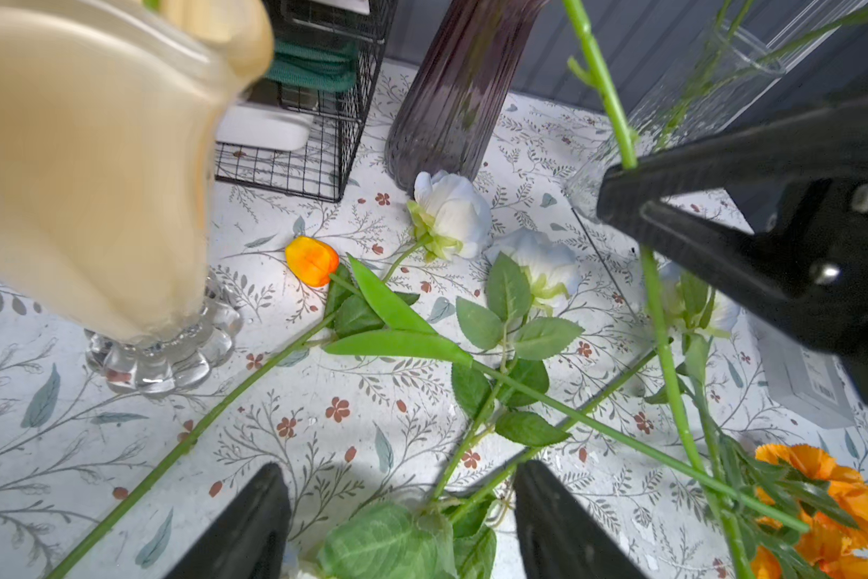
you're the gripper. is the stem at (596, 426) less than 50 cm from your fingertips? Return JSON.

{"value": true}

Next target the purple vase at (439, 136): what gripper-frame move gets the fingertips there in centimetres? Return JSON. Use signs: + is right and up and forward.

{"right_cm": 3.8, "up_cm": 4.5, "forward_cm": 29.1}

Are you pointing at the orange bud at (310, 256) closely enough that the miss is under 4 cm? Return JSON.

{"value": false}

